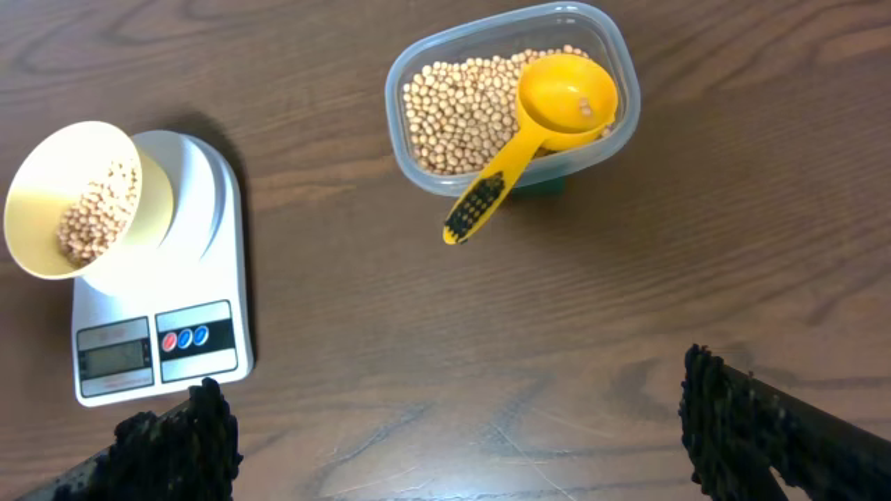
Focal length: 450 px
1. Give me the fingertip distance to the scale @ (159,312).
0.347 metres
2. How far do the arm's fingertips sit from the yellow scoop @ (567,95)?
0.264 metres
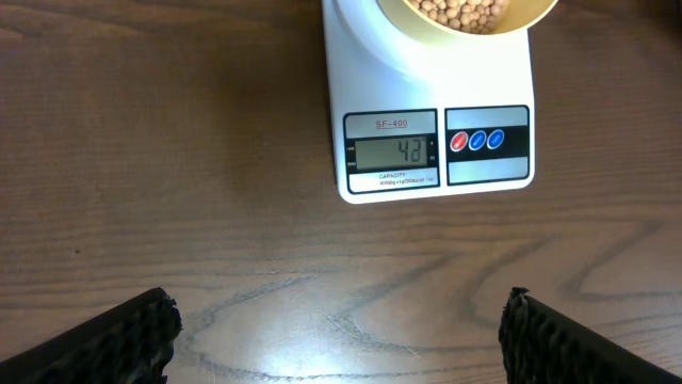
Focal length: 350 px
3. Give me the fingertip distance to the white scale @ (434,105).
0.187 metres
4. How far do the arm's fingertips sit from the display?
0.164 metres
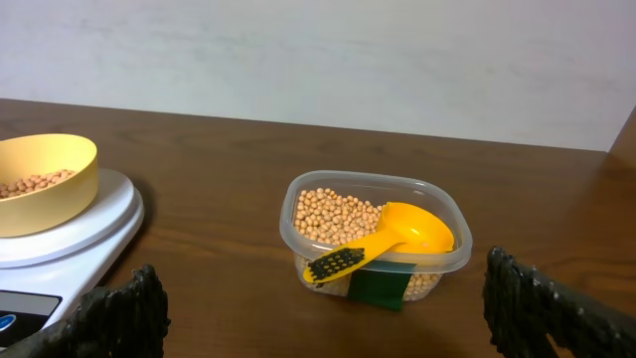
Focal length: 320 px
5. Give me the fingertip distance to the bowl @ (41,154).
0.365 metres
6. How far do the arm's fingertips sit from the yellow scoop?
0.226 metres
